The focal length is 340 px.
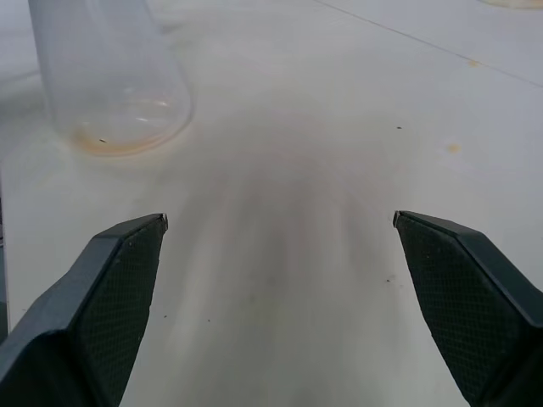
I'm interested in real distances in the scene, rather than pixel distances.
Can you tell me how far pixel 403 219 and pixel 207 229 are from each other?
0.354 ft

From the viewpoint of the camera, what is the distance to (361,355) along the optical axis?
12.5 centimetres

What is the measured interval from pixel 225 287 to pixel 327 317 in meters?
0.048

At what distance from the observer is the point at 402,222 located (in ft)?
0.333

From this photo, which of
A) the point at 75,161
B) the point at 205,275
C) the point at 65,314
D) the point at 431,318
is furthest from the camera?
the point at 75,161

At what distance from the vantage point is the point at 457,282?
7.2 cm

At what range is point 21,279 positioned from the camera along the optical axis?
16.5 centimetres

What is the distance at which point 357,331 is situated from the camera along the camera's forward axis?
5.24 inches

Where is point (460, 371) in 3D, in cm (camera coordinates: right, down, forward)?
(4.1, 3.6, 7.1)

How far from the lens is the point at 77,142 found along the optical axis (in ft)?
0.794

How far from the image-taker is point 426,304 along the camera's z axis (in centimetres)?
8.5

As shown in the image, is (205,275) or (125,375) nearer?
(125,375)

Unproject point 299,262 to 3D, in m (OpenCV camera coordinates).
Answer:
(0.016, 0.029, 0.164)

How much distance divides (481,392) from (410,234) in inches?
1.65

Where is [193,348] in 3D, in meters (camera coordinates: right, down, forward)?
(-0.029, 0.057, 0.130)

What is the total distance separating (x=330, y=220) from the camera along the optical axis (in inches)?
7.24

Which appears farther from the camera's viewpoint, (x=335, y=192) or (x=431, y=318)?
(x=335, y=192)

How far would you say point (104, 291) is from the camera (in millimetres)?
63

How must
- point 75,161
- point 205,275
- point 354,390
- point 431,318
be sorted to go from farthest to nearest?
point 75,161
point 205,275
point 354,390
point 431,318

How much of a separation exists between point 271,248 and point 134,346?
0.335ft

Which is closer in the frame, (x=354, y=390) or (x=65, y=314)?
(x=65, y=314)

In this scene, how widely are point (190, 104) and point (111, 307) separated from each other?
9.25 inches

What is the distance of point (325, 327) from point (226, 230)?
72 millimetres
